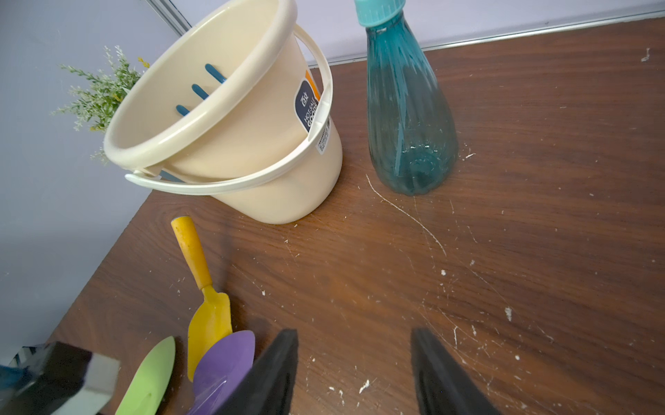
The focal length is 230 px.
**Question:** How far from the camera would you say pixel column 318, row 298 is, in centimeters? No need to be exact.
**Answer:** Pixel column 318, row 298 sits about 27 centimeters away.

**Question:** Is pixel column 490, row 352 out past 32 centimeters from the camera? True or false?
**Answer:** false

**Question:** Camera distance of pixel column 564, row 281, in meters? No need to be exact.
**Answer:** Somewhere near 0.19 meters.

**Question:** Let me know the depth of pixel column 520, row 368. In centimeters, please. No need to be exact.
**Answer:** It's roughly 18 centimeters from the lens.

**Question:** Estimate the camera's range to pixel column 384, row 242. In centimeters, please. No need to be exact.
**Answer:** Somewhere near 27 centimeters.

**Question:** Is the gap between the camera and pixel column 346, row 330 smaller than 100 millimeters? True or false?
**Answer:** false

